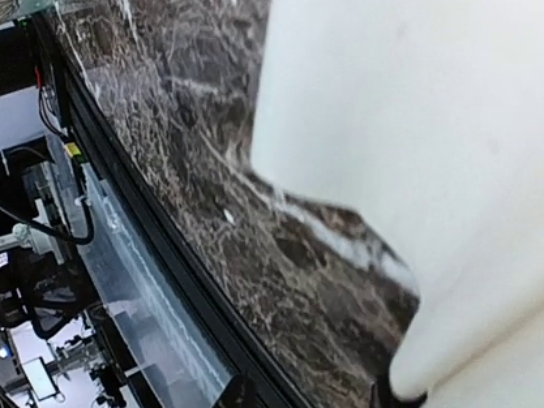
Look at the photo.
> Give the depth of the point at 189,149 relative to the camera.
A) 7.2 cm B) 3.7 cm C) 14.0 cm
C
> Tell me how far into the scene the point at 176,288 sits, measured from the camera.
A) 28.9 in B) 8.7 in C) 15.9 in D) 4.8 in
B
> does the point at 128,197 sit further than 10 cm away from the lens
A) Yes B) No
A
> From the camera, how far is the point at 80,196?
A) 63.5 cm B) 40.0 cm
B
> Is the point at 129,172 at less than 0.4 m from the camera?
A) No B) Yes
B
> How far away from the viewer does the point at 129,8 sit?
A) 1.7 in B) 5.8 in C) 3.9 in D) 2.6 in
B
